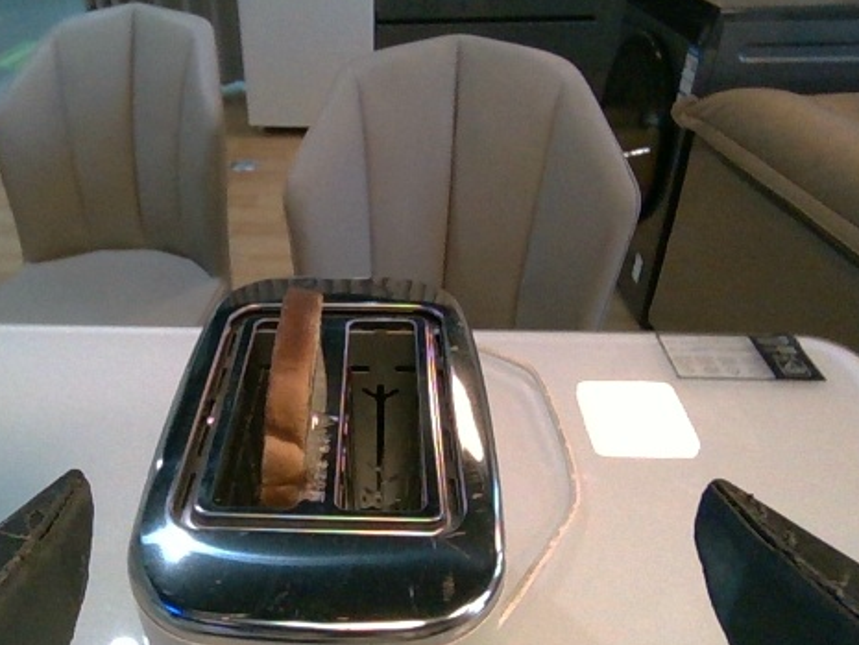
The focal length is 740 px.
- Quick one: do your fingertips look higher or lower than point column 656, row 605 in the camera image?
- Higher.
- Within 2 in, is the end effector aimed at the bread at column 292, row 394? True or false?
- False.
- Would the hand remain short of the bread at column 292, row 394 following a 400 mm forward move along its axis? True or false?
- False.
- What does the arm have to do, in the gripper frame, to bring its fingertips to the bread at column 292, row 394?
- 1.0 in to the left; 4.5 in down; 7.5 in forward.
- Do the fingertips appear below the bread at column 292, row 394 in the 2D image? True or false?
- True.
